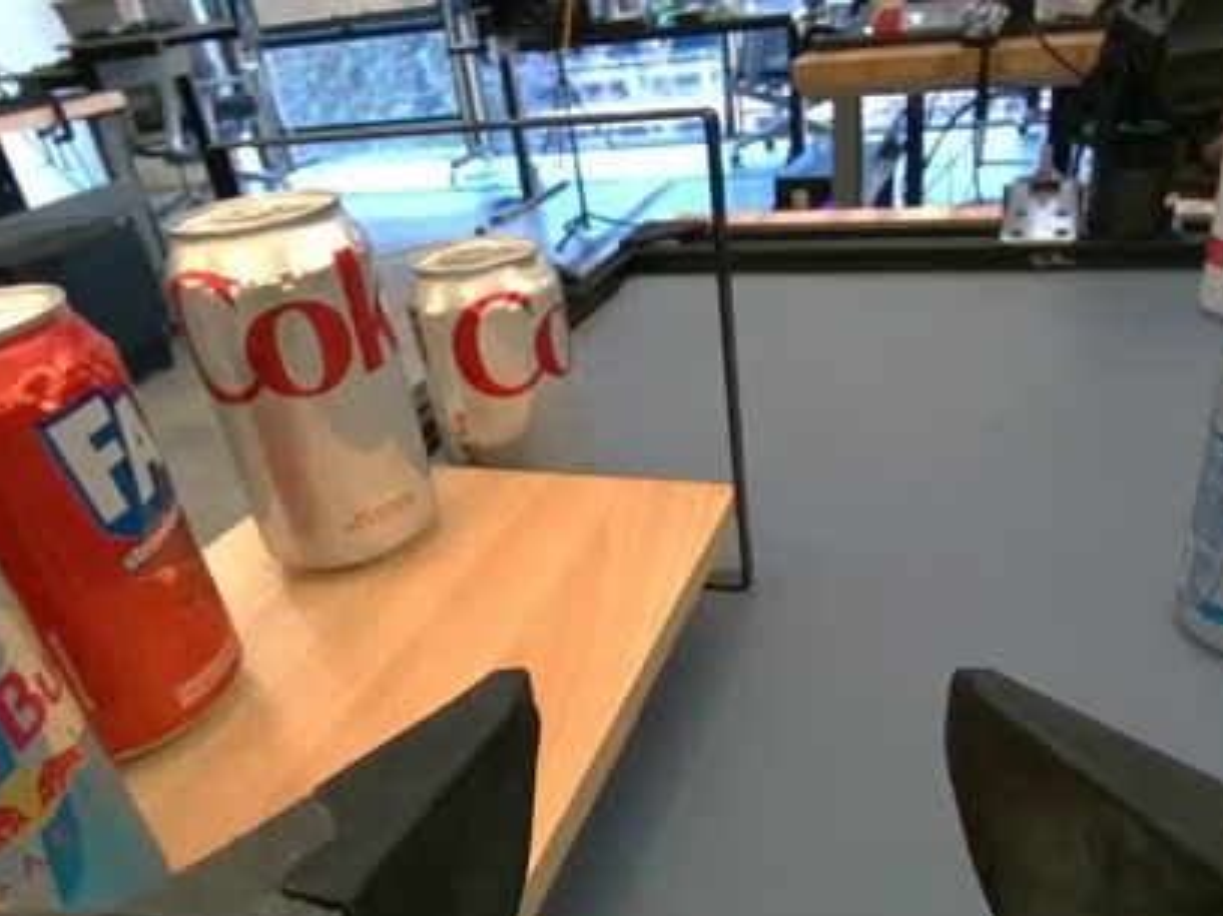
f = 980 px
> The white-and-red can seen at (271, 265): how wide? (Unit: cm) A rough figure will do.
Best guess: 6 cm.
> Figure out the length of the white-and-red can seen at (271, 265). (Unit: cm) A rough figure will do.
I make the white-and-red can seen at (271, 265) about 13 cm.
> I'm wondering how far the red can seen at (4, 376) is from the white-and-red can seen at (271, 265). (Unit: cm) A rough figure will do.
9 cm
